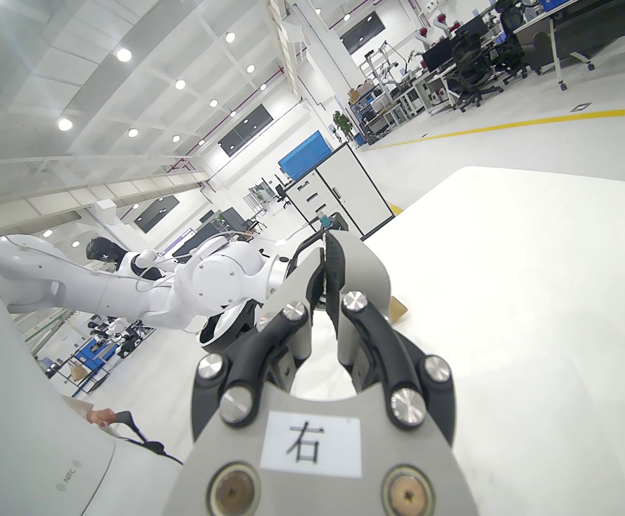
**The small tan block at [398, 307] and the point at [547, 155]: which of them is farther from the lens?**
The point at [547, 155], it's more distant.

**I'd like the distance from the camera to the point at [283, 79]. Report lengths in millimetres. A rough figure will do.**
About 5963 mm from the camera.

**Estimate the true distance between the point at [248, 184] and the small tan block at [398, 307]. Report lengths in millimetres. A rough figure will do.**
About 6224 mm.

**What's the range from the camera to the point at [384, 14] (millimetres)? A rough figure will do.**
Roughly 5497 mm from the viewpoint.

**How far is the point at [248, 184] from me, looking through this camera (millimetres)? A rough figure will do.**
Maybe 6062 mm.

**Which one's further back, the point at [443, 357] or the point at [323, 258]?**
The point at [443, 357] is further.

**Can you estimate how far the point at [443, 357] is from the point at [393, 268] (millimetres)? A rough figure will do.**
My estimate is 229 mm.

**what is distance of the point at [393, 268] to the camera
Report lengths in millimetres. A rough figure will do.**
The point at [393, 268] sits about 490 mm away.

